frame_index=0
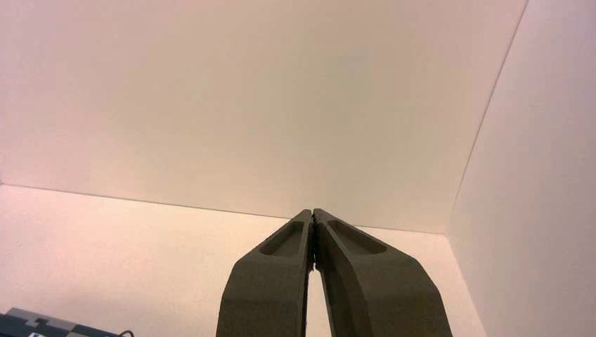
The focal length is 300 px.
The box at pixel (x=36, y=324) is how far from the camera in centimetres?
36.9 centimetres
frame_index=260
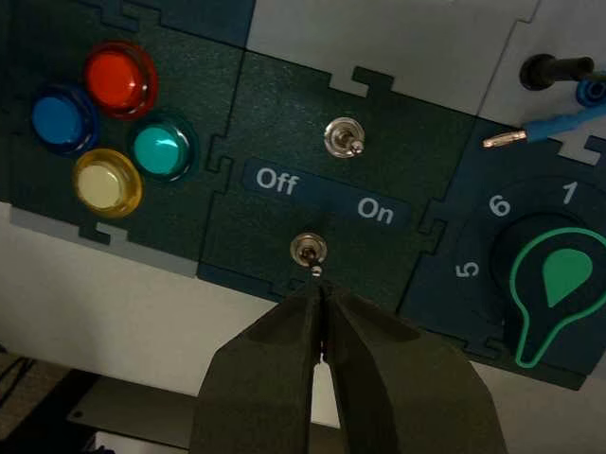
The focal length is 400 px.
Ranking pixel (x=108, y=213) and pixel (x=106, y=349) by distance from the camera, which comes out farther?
Pixel (x=106, y=349)
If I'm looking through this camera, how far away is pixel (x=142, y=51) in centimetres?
16.7 centimetres
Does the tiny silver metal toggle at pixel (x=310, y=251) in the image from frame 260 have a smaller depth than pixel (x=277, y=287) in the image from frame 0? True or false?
False
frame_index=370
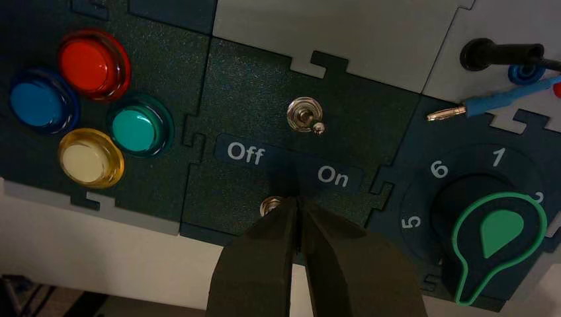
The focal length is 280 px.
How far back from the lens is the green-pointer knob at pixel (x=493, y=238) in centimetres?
13.0 centimetres
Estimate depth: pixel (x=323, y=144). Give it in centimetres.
13.9 centimetres
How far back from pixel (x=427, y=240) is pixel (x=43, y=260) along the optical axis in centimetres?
12.0 centimetres
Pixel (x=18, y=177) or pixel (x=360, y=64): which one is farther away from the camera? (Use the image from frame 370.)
Pixel (x=18, y=177)
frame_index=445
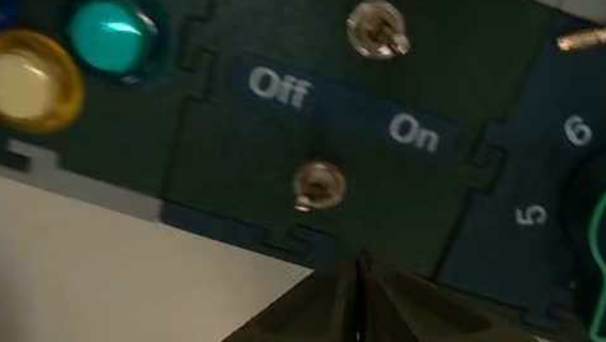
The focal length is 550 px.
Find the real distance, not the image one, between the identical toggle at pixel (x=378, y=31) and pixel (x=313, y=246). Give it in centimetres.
7.8 centimetres
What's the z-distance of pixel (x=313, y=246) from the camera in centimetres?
19.4 centimetres
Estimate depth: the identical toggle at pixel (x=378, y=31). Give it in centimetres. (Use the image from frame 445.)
16.8 centimetres
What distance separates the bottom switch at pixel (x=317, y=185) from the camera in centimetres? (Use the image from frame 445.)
18.5 centimetres
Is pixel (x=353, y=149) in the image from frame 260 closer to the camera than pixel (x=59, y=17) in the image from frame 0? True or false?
True
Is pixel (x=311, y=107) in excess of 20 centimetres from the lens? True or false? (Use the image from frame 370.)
False
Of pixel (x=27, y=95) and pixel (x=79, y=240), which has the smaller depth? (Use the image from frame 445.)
Pixel (x=27, y=95)
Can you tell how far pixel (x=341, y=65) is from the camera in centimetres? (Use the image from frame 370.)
12.7 centimetres
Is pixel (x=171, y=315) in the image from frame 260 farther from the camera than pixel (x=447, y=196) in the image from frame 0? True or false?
False
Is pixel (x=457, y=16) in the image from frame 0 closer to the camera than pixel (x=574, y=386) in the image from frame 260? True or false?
False
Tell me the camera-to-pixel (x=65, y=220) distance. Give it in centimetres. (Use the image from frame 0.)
64.9 centimetres
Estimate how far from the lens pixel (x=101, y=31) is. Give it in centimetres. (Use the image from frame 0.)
54.8 centimetres
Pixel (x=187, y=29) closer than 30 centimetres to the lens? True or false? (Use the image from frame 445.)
True
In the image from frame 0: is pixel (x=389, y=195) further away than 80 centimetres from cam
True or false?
False
